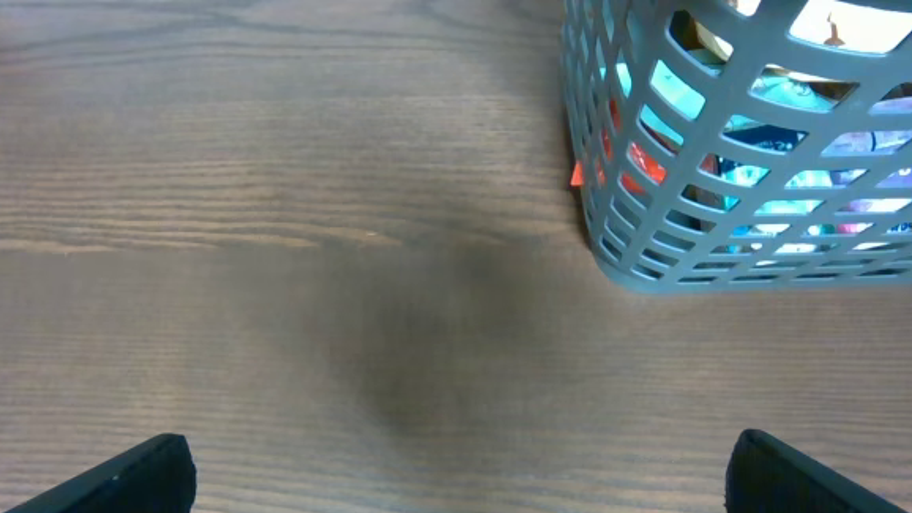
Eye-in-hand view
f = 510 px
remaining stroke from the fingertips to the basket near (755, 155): 4.3 inches
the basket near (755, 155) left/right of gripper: Right
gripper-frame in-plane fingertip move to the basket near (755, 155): 4.5 inches right / 1.4 inches up
